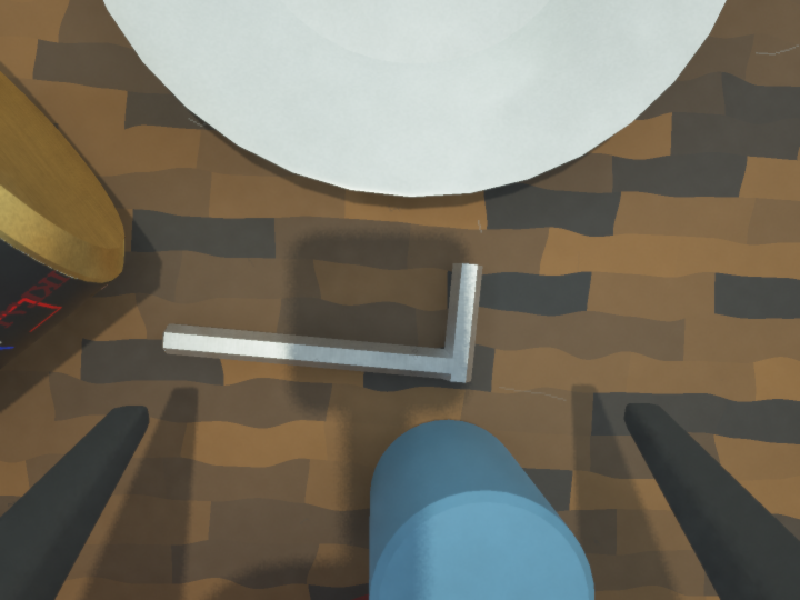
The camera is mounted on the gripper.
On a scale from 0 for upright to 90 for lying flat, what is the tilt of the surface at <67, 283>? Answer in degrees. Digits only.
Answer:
15
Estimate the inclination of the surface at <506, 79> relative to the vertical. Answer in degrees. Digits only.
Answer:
61
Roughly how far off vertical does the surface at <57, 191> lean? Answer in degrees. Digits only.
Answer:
0
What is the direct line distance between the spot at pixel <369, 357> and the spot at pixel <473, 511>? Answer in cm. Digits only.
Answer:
5.4
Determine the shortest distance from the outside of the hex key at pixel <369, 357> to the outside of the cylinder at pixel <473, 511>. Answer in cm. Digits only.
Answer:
1.0
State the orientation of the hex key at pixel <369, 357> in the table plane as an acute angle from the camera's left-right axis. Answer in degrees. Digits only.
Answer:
6
